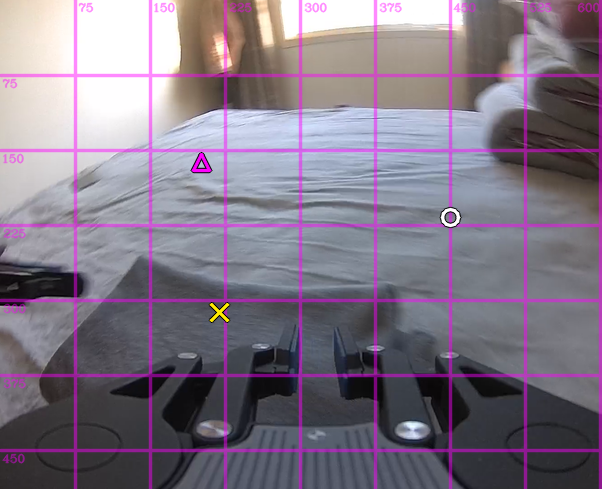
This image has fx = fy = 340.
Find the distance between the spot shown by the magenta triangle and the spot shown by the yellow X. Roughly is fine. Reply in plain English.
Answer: The spot shown by the magenta triangle and the spot shown by the yellow X sit about 27 inches from each other.
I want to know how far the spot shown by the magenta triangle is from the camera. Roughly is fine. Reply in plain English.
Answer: From the look of it, the spot shown by the magenta triangle is 34 inches from the camera.
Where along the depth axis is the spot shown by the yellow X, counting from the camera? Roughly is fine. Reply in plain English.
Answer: The camera sees the spot shown by the yellow X at a depth of 11 inches.
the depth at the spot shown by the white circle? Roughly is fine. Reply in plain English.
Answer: Measured from the camera, the spot shown by the white circle is 17 inches away.
